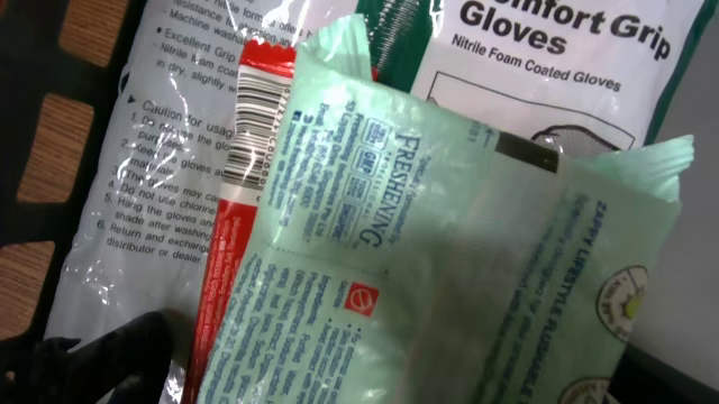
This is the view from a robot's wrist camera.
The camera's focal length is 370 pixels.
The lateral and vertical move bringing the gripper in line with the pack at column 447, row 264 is 1.6 cm to the right and 3.5 cm up.
